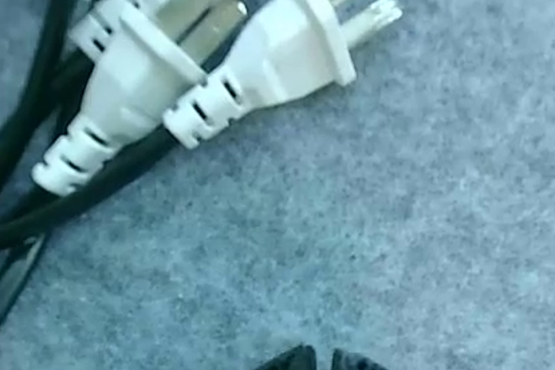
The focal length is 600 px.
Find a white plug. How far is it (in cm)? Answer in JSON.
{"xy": [292, 47], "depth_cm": 11.2}
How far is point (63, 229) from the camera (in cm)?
12.7
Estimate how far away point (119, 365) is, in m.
0.128
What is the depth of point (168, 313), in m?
0.128
